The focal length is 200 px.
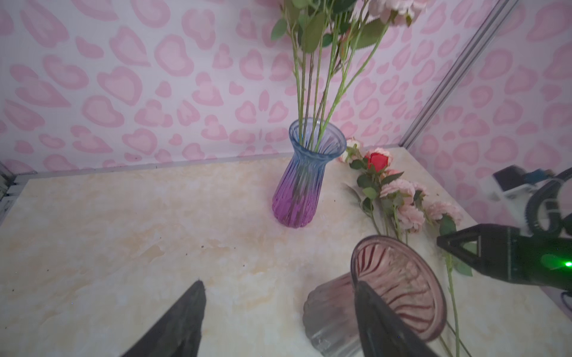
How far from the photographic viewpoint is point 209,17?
378 mm

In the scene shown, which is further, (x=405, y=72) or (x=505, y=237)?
(x=405, y=72)

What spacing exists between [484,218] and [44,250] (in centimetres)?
108.6

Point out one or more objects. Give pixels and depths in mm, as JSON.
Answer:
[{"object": "pink-grey vase", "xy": [399, 278], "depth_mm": 237}]

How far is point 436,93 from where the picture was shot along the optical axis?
0.671 meters

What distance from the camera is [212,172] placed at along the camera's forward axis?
0.543 m

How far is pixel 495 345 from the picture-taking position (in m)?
0.380

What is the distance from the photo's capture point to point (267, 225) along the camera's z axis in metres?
0.466

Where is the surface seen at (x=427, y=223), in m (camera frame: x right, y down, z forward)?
(0.408, 0.116, 0.544)

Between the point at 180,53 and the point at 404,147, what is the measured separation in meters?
0.818

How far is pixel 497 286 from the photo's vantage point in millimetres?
459

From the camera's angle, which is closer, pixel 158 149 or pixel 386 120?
pixel 158 149

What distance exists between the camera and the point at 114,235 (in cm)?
39.8

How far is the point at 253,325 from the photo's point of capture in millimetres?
341

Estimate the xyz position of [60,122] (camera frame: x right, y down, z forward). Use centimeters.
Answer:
(-45.9, -11.1, 42.1)

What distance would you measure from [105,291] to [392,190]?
610mm

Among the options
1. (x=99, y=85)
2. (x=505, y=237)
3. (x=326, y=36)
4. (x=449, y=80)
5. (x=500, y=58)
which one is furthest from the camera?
(x=449, y=80)

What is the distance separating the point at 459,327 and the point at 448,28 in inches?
26.24
